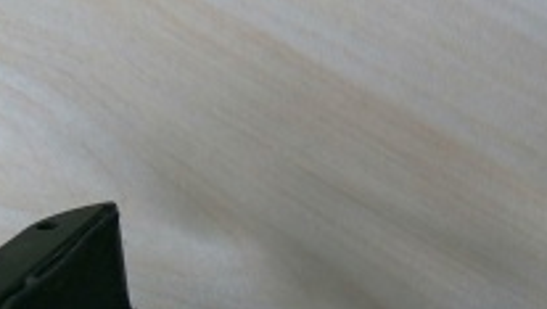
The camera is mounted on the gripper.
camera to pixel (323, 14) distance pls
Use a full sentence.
The camera is separated from pixel (323, 14) by 12.4 cm.
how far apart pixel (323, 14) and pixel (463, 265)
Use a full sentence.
Measured in 3D, the distance from pixel (323, 14) to pixel (463, 265) is 6.4 cm.
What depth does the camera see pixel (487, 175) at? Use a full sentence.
The depth of pixel (487, 175) is 12.2 cm.
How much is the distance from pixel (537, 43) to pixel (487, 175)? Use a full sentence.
The distance from pixel (537, 43) to pixel (487, 175) is 3.0 cm.
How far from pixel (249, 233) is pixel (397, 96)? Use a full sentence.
The distance from pixel (397, 96) to pixel (249, 233) is 4.5 cm.
